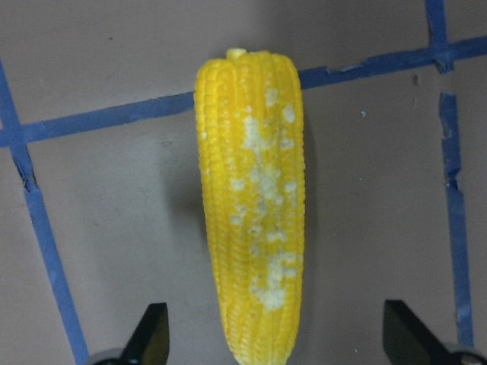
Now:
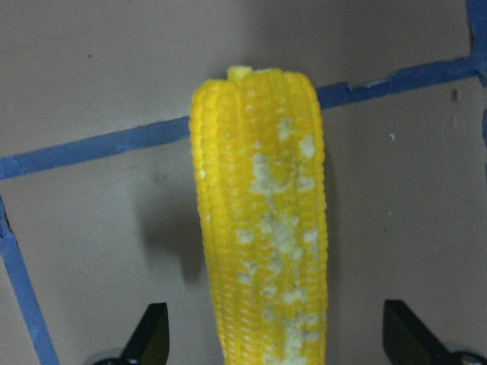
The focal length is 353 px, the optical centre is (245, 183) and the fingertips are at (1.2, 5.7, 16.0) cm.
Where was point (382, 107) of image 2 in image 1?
[355, 88]
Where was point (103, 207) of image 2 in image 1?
[117, 167]
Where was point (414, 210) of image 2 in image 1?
[381, 177]
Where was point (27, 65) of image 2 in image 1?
[58, 44]
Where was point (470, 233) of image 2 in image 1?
[429, 197]
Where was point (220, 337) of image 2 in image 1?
[215, 274]
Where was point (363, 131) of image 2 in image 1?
[339, 108]
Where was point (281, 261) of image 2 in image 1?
[266, 205]
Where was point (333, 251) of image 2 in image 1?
[312, 210]
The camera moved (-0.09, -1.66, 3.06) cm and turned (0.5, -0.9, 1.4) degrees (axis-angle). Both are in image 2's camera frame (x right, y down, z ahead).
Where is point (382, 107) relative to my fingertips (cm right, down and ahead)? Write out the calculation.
In image 1: (355, 88)
Lens distortion: small
Corrected for the turn = (355, 88) rotated by (-0.5, 0.9, -1.4) degrees = (359, 88)
Shift in x = 359 − 382 = -23 px
Pixels from centre = 359 − 245 = 114 px
Depth = (focal length × move right − pixels from centre × move ahead) / shift = (353 × (-0.09) − 114 × 3.06) / (-23) = (-31.77 − 348.84) / (-23) = -380.61 / (-23) = 16.5 cm
Right of the camera = (x − centre x) × depth / focal length = (382 − 245) × 16.5 / 353 = 6.4 cm
Down from the camera = (y − centre y) × depth / focal length = (107 − 183) × 16.5 / 353 = -3.6 cm
Offset = (right, down, depth) − fingertips = (6.4, -3.6, 16.5) − (1.2, 5.7, 16.0) = (5.2, -9.3, 0.5) cm
Between the fingers? no
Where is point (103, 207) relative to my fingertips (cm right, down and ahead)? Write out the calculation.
In image 1: (117, 167)
Lens distortion: small
Corrected for the turn = (117, 167) rotated by (-0.5, 0.9, -1.4) degrees = (123, 173)
Shift in y = 173 − 207 = -34 px
Pixels from centre = 173 − 183 = -10 px
Depth = (focal length × move down − pixels from centre × move ahead) / shift = (353 × (-1.66) − (-10) × 3.06) / (-34) = (-585.98 − (-30.6)) / (-34) = -555.38 / (-34) = 16.3 cm
Right of the camera = (x − centre x) × depth / focal length = (103 − 245) × 16.3 / 353 = -6.6 cm
Down from the camera = (y − centre y) × depth / focal length = (207 − 183) × 16.3 / 353 = 1.1 cm
Offset = (right, down, depth) − fingertips = (-6.6, 1.1, 16.3) − (1.2, 5.7, 16.0) = (-7.8, -4.6, 0.3) cm
Between the fingers? no
